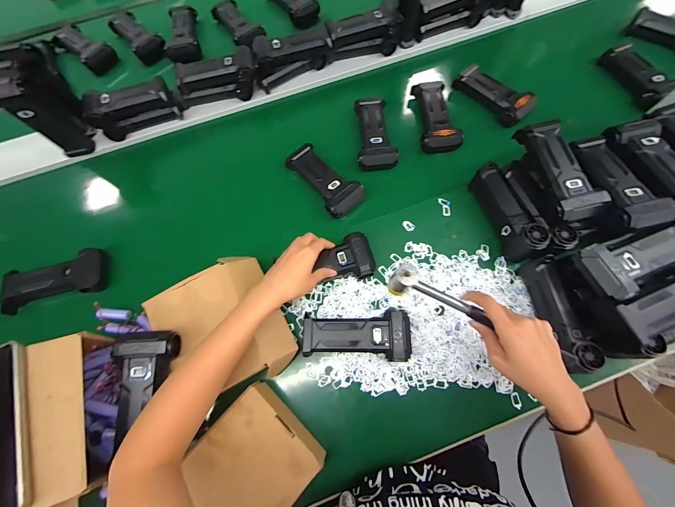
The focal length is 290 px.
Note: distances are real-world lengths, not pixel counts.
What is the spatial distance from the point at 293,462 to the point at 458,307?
0.278 meters

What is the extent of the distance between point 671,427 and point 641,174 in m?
0.651

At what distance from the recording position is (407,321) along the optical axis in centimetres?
41.4

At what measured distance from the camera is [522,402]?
400 mm

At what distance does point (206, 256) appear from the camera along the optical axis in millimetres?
852

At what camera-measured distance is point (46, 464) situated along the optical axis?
0.949ft

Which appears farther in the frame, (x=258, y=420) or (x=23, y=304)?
(x=23, y=304)

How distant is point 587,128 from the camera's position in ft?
2.263

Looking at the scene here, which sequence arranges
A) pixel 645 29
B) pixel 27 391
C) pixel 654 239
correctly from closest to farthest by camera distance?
pixel 27 391 → pixel 654 239 → pixel 645 29

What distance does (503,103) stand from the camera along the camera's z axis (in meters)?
0.560

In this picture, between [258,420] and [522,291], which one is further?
[522,291]

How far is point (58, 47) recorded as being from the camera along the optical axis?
70.7 cm

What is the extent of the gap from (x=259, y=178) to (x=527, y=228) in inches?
27.16

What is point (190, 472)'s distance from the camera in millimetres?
344

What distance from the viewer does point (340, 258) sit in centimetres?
44.9

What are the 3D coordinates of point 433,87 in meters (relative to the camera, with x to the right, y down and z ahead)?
(0.195, -0.337, 0.582)

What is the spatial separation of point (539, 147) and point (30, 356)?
0.705 metres

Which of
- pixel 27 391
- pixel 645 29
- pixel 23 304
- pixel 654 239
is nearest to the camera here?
pixel 27 391

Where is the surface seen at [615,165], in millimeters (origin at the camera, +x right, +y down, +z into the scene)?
(402, -127, 414)

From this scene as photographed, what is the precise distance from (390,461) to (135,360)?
359 millimetres

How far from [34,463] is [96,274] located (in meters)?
0.286

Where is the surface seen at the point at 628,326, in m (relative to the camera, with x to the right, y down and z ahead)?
(0.337, 0.084, 0.331)
